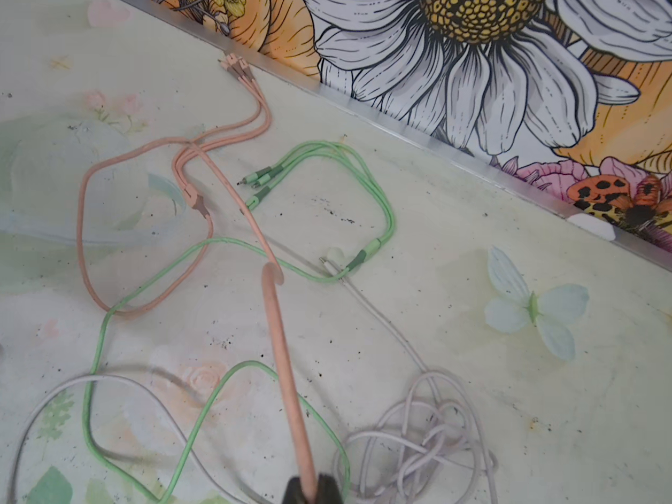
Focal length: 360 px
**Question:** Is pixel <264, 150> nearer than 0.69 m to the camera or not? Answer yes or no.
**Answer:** Yes

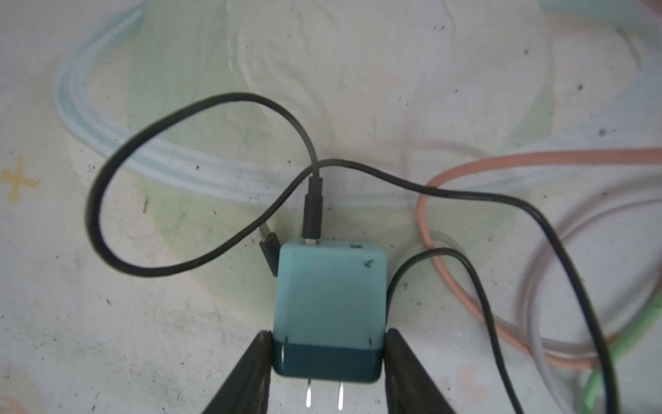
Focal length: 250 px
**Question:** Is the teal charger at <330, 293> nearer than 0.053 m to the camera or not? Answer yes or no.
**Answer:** No

